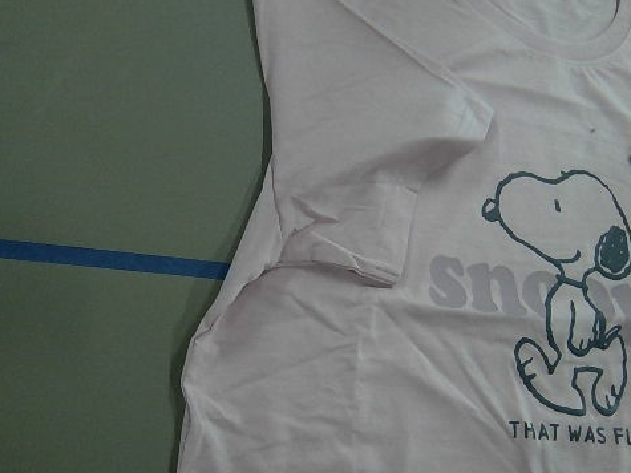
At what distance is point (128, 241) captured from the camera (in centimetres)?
33.2

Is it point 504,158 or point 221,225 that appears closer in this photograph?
point 221,225

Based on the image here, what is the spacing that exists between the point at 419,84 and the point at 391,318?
16.6 centimetres

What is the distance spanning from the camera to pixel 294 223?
36.2 cm

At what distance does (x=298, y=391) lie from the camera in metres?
0.34

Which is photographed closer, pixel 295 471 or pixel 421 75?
pixel 295 471

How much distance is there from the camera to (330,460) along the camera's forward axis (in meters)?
0.33

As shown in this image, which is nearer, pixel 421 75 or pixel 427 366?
pixel 427 366

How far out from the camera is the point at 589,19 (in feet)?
1.66

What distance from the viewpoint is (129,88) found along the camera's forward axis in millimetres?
359

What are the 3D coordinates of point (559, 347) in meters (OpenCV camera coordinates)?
(0.156, 0.071, 0.401)

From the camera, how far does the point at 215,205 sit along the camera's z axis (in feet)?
1.16

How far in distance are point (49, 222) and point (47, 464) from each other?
0.404 feet

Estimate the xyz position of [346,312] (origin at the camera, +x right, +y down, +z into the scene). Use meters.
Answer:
(0.018, 0.044, 0.358)

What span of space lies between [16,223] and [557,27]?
1.350 feet

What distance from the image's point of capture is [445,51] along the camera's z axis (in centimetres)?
44.7

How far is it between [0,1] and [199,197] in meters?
0.16
